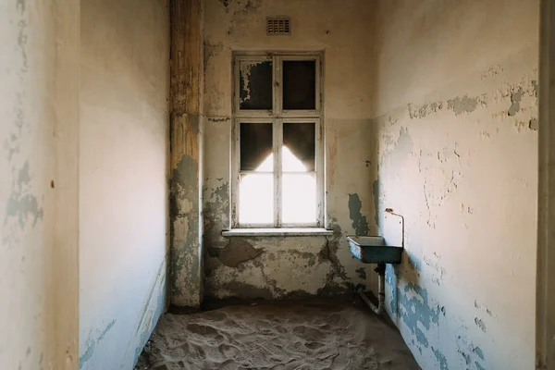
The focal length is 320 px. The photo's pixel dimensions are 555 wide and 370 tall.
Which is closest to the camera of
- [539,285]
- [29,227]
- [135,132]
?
[29,227]

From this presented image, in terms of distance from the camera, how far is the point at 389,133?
3.00 meters

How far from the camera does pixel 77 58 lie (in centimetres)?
79

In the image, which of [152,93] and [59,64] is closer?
[59,64]

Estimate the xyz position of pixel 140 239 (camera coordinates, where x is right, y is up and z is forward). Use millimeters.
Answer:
(-1017, -401, 2344)

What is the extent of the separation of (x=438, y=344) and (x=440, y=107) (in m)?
1.56

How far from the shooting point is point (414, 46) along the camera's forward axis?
8.06 ft

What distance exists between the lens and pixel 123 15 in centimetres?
205

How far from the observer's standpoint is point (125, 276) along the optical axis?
2.06 metres

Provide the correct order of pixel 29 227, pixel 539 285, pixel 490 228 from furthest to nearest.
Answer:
1. pixel 490 228
2. pixel 539 285
3. pixel 29 227

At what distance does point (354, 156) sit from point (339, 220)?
736 millimetres

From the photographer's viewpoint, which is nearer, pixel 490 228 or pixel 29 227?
pixel 29 227

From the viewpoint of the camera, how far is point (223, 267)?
3.51 m

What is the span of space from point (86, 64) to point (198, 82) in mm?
1746

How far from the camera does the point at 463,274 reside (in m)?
1.82

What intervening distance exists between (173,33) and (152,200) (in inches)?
68.5

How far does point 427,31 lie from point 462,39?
1.55 feet

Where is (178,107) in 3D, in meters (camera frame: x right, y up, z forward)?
(-1.00, 0.79, 3.23)

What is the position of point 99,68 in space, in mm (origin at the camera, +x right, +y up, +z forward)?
(-964, 629, 1714)

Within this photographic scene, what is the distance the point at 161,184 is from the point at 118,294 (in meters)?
1.19

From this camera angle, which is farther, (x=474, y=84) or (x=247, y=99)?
(x=247, y=99)

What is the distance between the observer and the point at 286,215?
12.2 feet

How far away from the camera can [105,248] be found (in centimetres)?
177
